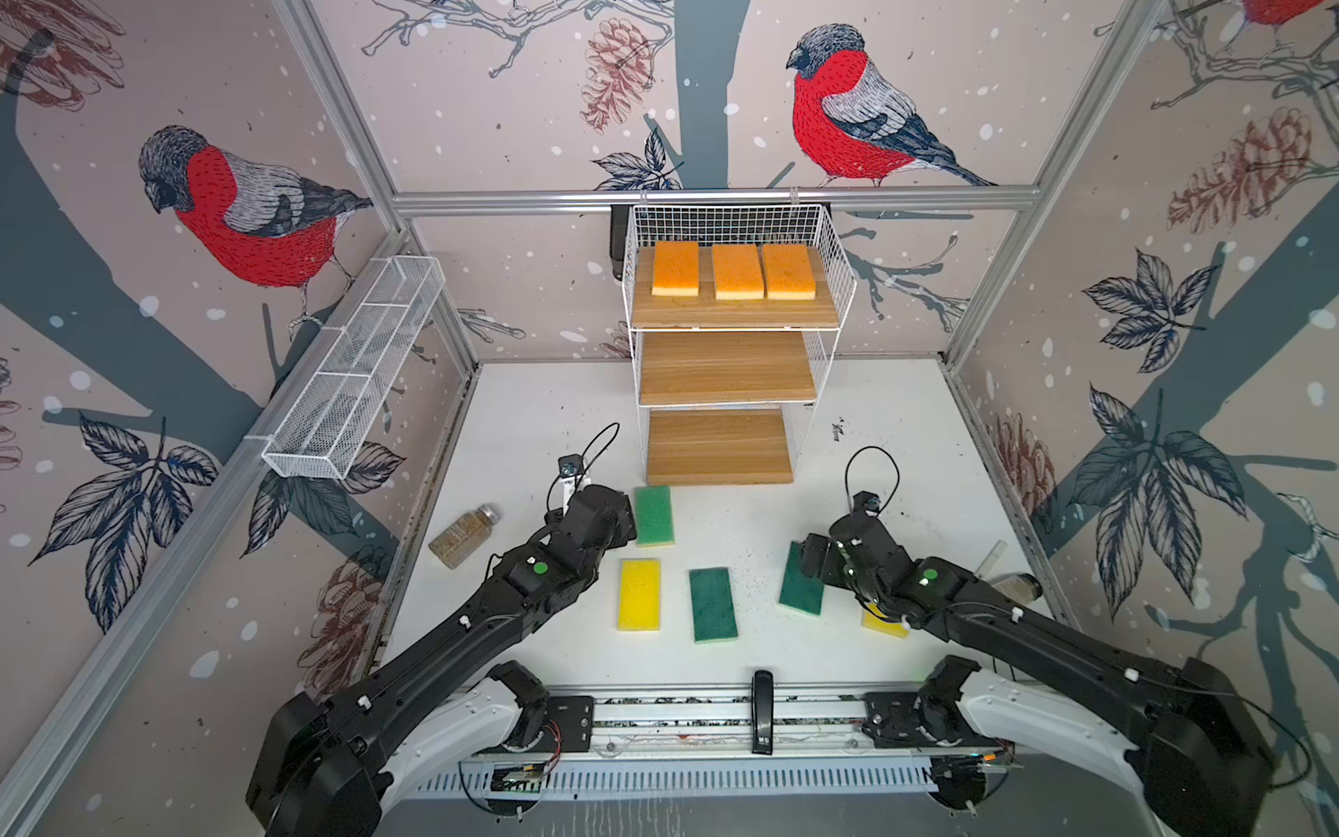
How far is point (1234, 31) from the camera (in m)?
0.612
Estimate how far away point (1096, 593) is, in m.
0.829
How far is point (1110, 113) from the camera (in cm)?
81.3
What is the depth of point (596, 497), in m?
0.621
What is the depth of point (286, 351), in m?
0.735
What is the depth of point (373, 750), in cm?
40.7
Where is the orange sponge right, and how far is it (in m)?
(789, 274), 0.747 m
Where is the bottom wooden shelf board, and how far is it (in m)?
(685, 448), 1.060 m
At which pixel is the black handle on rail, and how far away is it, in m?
(761, 685), 0.750 m
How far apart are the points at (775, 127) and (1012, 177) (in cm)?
45.2
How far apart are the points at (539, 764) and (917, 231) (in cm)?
114.2
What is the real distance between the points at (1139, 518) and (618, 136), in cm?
102.3
